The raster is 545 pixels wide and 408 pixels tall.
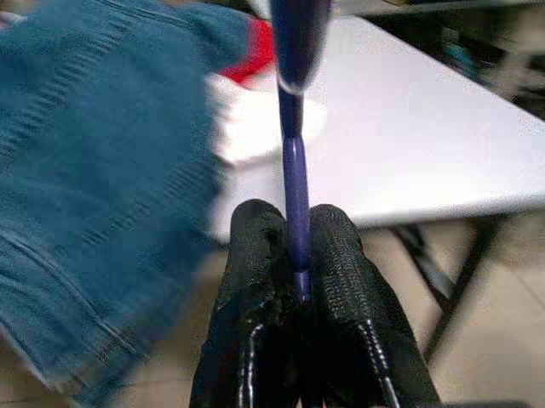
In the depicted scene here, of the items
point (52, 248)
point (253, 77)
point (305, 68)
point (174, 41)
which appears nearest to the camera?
point (305, 68)

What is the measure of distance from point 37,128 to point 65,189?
0.045 m

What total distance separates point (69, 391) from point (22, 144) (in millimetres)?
145

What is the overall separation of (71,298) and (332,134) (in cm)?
27.1

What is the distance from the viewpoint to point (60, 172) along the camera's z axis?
207 mm

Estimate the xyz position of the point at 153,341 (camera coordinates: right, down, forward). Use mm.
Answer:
(-73, 87, 211)

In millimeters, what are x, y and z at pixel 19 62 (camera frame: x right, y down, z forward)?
(-162, -88, 221)

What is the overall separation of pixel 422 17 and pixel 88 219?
1.021 metres

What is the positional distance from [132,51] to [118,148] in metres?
0.078

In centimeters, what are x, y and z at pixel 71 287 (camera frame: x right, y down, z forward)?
(-10.7, 4.7, 18.3)

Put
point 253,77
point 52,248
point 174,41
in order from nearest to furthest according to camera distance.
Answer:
point 52,248
point 174,41
point 253,77

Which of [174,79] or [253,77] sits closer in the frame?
[174,79]

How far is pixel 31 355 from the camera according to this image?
16.6 cm

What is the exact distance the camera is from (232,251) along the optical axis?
74 mm

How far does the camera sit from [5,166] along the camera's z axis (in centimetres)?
20.5

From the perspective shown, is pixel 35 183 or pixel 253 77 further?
pixel 253 77

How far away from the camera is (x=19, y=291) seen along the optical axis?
0.582 ft

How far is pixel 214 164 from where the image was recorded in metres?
0.246

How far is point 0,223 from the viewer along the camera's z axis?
0.194 meters

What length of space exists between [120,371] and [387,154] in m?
0.273

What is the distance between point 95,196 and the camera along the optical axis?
0.204 metres

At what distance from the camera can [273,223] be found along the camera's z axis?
0.266ft
